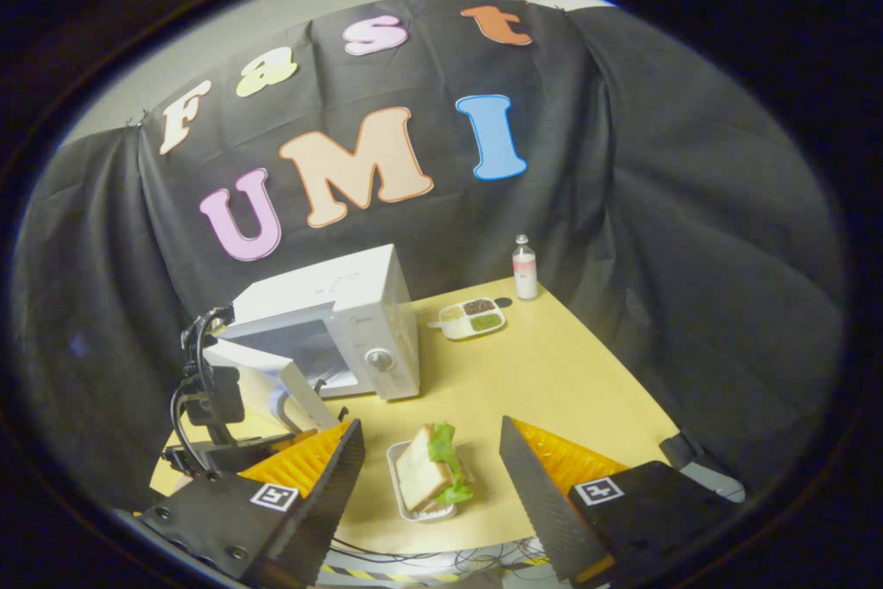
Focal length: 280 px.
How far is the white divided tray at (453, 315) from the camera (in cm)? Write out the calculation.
Actual span ≈ 17.9 cm
Edges: (434, 327), (500, 310)
Apparent span = √((500 - 434)² + (327 - 310)²) = 68 px
Distance = focal length · actual span / apparent span = 280 · 17.9 / 68 = 73.7 cm
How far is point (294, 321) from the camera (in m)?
0.441
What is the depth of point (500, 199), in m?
0.725
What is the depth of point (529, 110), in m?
0.553
